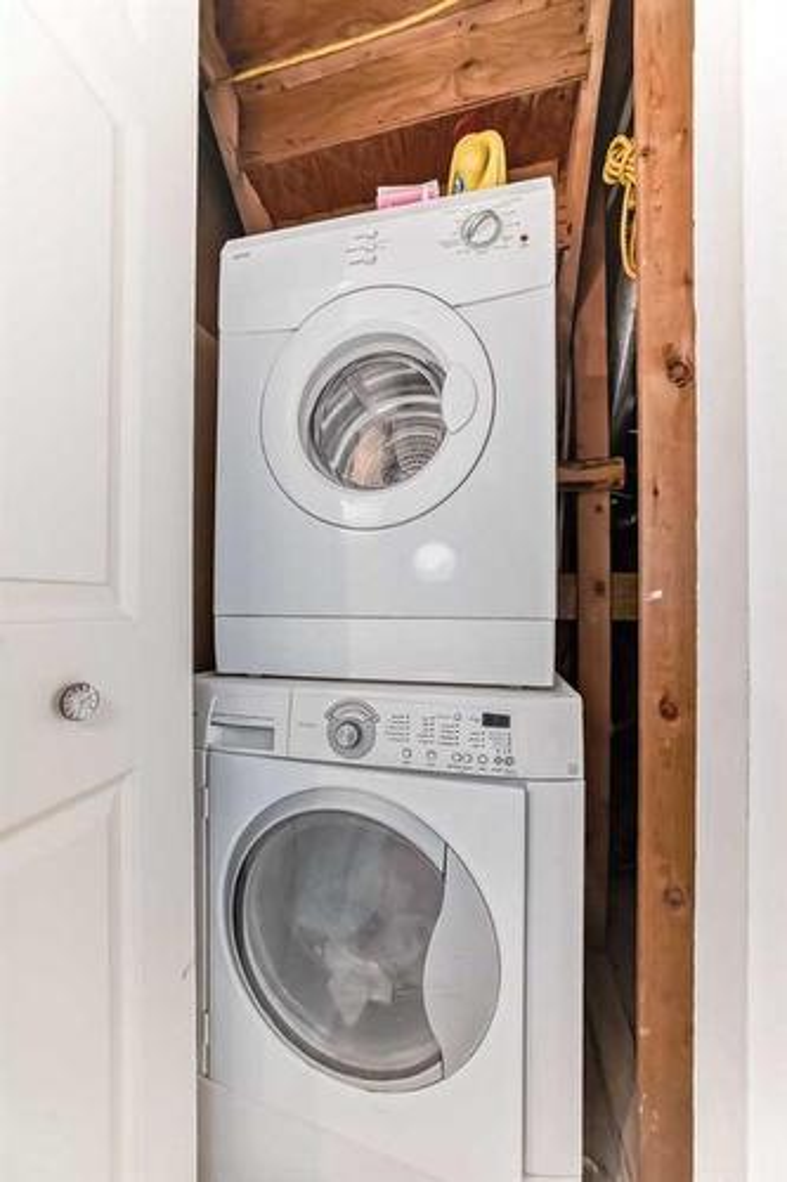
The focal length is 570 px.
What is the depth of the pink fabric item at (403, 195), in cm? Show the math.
Opposite edges: (375, 198), (440, 191)
Real span ≈ 13.0 cm
Span in pixels = √((440 - 375)² + (198 - 191)²) = 65 px
Depth = focal length · real span / span in pixels = 570 · 13.0 / 65 = 114.0 cm
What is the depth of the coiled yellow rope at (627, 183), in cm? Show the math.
Opposite edges: (624, 134), (624, 273)
Real span ≈ 26.7 cm
Span in pixels = 273 - 134 = 139 px
Depth = focal length · real span / span in pixels = 570 · 26.7 / 139 = 109.5 cm
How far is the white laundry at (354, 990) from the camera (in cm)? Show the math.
Opposite edges: (348, 946), (348, 1027)
Real span ≈ 13.1 cm
Span in pixels = 1027 - 946 = 81 px
Depth = focal length · real span / span in pixels = 570 · 13.1 / 81 = 92.2 cm
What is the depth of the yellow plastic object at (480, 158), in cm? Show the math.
Opposite edges: (477, 131), (477, 191)
Real span ≈ 11.9 cm
Span in pixels = 191 - 131 = 60 px
Depth = focal length · real span / span in pixels = 570 · 11.9 / 60 = 113.0 cm
